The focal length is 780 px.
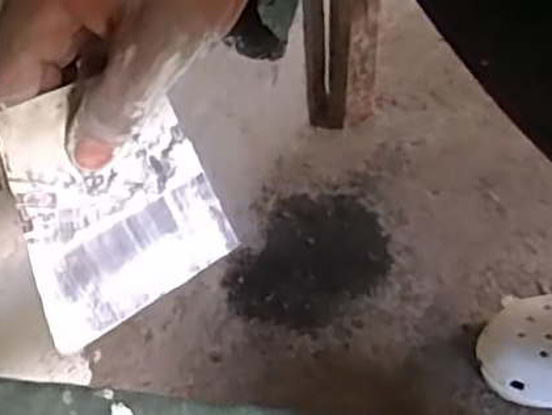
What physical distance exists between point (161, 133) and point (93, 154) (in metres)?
0.041

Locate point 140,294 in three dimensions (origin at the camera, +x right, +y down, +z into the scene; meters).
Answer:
(-0.059, 0.038, 0.340)

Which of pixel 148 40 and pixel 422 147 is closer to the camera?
pixel 148 40

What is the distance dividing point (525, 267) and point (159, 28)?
60.5 cm

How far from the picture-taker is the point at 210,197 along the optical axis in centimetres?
36.3

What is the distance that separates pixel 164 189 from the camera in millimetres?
346

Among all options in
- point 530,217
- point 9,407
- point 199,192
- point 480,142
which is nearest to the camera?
point 9,407

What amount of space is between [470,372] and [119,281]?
435 mm

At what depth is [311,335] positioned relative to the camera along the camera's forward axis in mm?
736

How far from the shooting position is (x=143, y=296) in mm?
341

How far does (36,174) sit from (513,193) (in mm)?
687

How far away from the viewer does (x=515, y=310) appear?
2.258 ft

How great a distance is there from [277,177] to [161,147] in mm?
579

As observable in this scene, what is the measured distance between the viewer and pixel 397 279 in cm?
78.9

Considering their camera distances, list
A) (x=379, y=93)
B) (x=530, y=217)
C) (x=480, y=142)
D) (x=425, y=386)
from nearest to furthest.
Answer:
(x=425, y=386), (x=530, y=217), (x=480, y=142), (x=379, y=93)

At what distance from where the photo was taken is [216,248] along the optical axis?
0.367m

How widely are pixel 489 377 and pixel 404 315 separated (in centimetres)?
11.6

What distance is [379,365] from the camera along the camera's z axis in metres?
0.691

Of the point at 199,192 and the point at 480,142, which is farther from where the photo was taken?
the point at 480,142

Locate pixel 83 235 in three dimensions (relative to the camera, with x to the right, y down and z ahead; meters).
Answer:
(-0.079, 0.012, 0.319)

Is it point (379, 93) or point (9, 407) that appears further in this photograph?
point (379, 93)

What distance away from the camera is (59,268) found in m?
0.312

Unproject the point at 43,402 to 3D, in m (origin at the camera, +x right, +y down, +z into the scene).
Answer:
(-0.072, 0.061, 0.244)
